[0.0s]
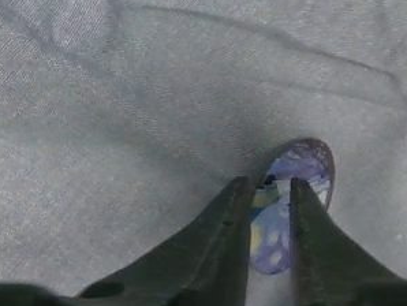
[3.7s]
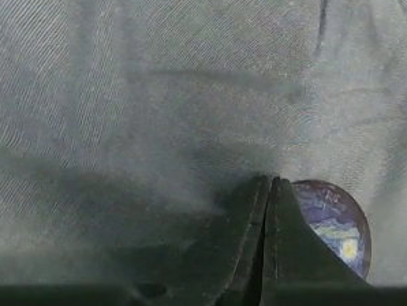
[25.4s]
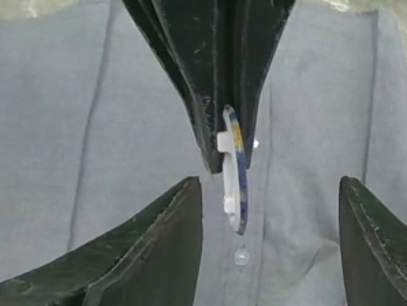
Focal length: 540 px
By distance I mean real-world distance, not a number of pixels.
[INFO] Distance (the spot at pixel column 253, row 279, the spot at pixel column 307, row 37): 8.5 in
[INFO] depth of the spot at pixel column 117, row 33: 18.6 in
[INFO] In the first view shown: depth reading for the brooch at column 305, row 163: 6.3 in
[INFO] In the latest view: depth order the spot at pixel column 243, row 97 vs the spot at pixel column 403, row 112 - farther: the spot at pixel column 403, row 112
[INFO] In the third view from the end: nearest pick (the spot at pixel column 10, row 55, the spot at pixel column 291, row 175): the spot at pixel column 10, row 55
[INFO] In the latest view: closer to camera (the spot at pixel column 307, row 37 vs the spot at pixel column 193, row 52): the spot at pixel column 193, row 52
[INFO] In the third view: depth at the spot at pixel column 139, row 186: 16.9 in
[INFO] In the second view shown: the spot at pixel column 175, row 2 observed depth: 5.4 in
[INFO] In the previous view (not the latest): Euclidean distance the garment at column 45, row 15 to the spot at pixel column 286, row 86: 2.7 in
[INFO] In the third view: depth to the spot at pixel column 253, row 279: 15.8 in
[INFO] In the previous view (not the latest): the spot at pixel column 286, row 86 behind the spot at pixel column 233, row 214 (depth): 1.6 in
